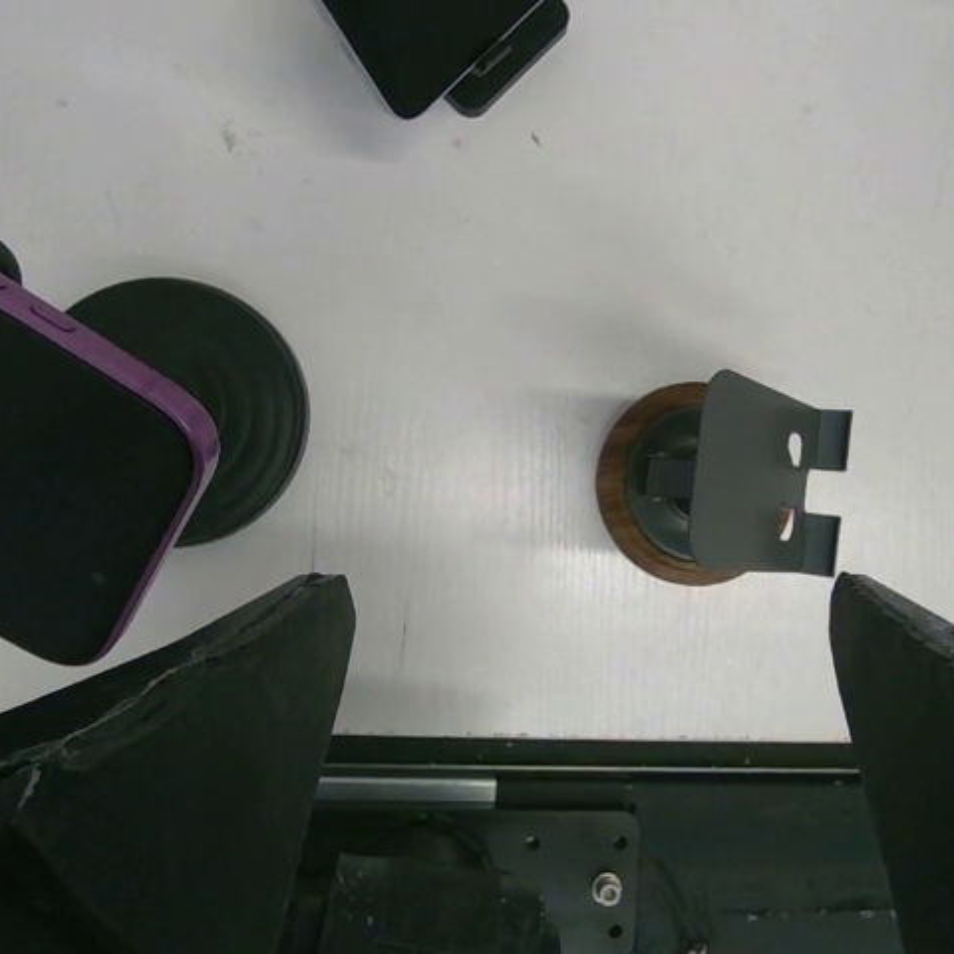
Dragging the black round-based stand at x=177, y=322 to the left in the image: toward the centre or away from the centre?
away from the centre
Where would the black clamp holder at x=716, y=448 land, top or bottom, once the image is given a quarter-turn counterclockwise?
top
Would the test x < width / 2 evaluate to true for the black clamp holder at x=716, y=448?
no
